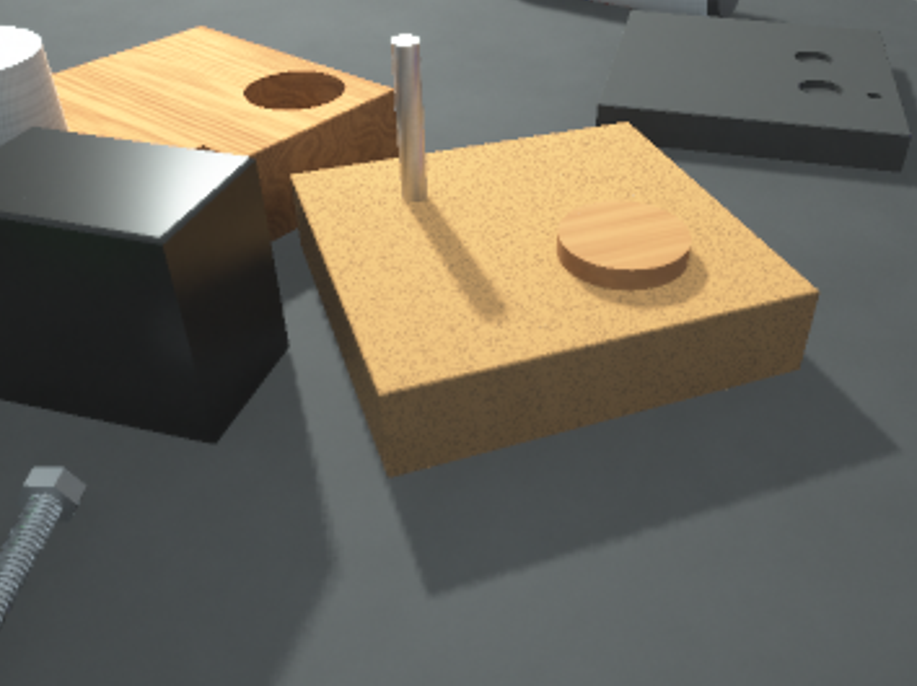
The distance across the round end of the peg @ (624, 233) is 39 millimetres.
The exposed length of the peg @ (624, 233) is 7 millimetres.
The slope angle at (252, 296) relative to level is 90°.
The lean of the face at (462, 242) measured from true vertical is 90°.
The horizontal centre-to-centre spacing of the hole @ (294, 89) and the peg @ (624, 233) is 153 millimetres.
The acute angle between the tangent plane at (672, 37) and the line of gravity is 90°.
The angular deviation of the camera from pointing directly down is 52°.
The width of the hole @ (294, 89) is 37 millimetres.
